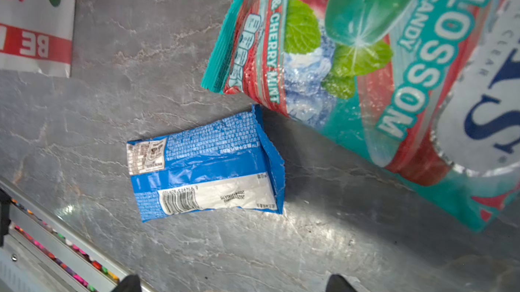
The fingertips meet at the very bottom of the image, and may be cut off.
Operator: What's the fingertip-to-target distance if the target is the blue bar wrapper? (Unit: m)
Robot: 0.077
